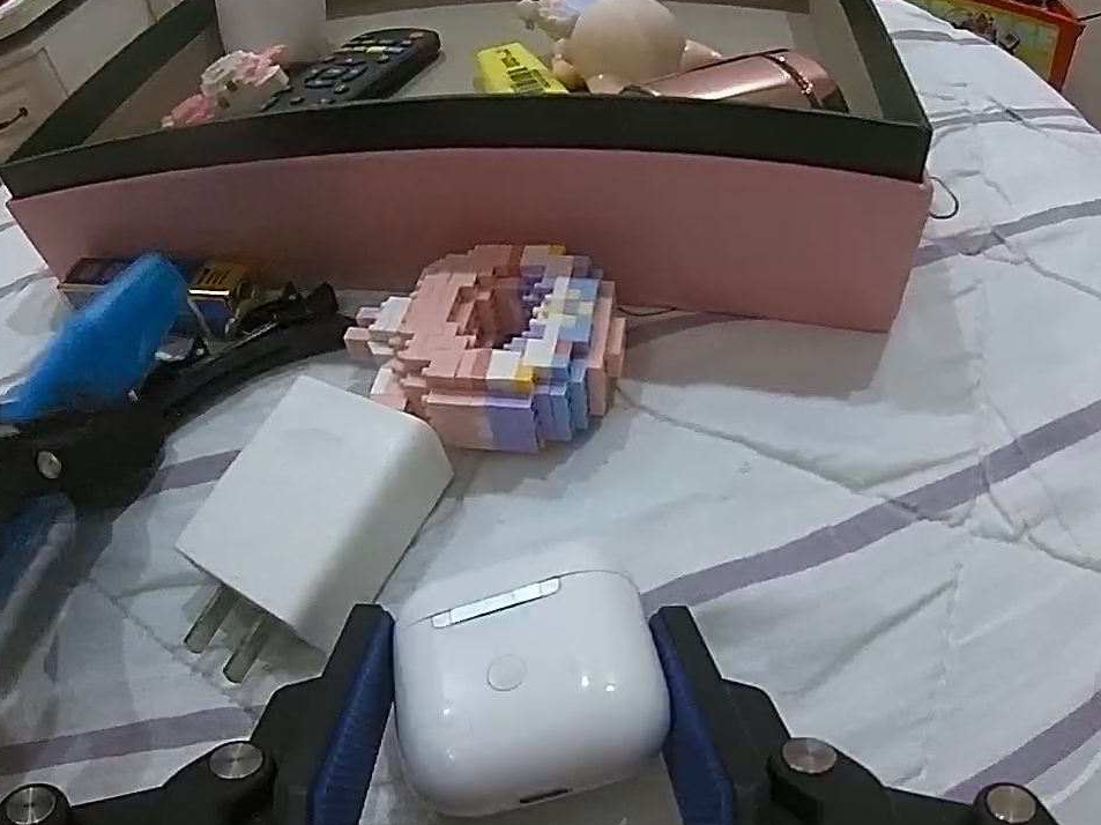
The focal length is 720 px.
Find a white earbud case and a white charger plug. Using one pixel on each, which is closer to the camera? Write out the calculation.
White earbud case: pixel (530, 697), depth ≈ 9.5 cm
White charger plug: pixel (322, 524), depth ≈ 13.5 cm
Depths: 9.5 < 13.5
Answer: white earbud case
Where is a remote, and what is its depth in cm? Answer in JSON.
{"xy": [357, 73], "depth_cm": 24.8}
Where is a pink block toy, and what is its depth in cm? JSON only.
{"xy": [496, 350], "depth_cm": 15.6}
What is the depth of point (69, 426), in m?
0.14
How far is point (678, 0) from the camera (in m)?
0.29
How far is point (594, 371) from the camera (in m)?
0.15
